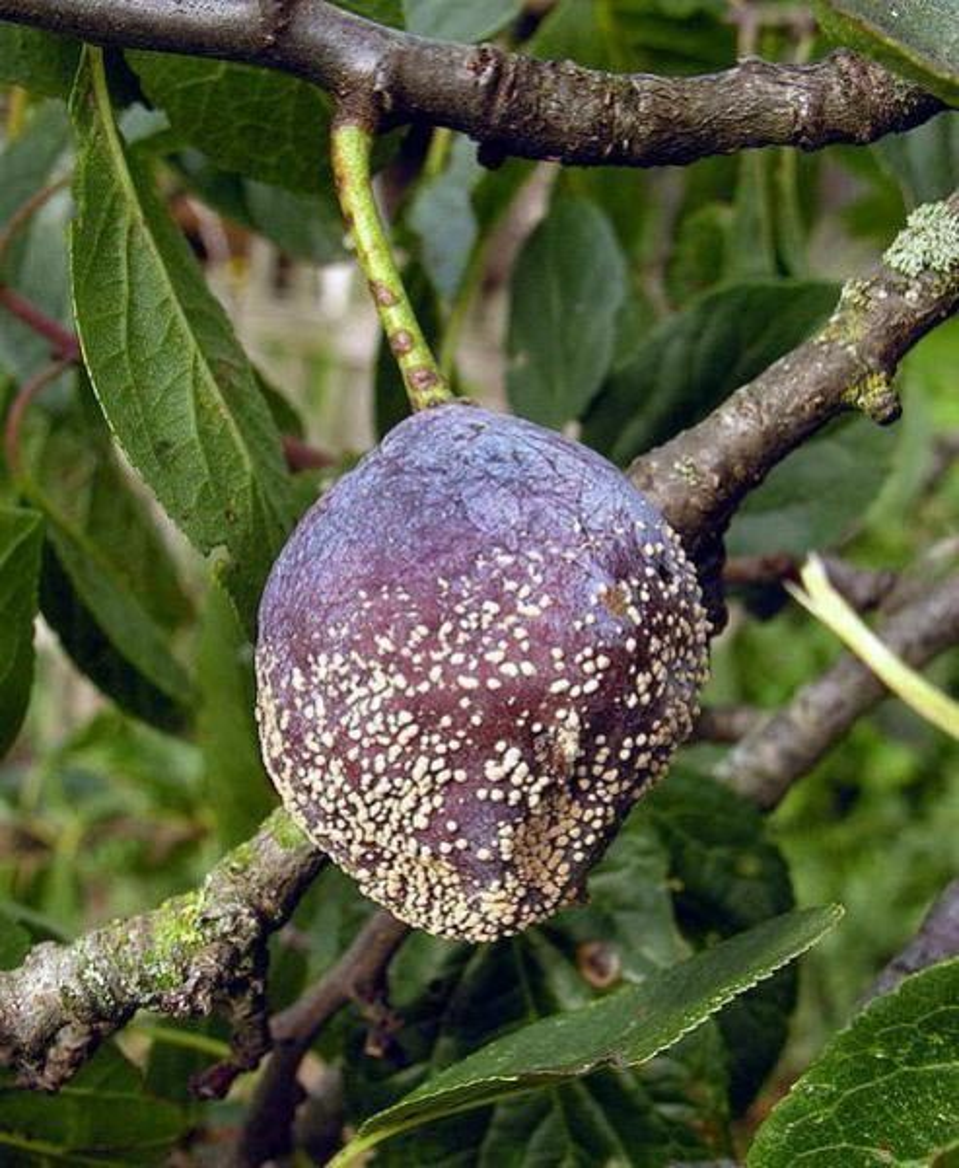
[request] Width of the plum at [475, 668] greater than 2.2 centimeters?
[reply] yes
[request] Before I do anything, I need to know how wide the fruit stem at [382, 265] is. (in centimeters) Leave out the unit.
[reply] 0.3
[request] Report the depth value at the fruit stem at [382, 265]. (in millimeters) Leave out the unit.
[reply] 205
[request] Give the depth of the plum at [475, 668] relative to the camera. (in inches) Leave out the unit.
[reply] 7.4
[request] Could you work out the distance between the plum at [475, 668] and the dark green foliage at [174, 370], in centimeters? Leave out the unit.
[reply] 5.2
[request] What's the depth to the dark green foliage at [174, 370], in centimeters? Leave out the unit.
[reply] 22.5
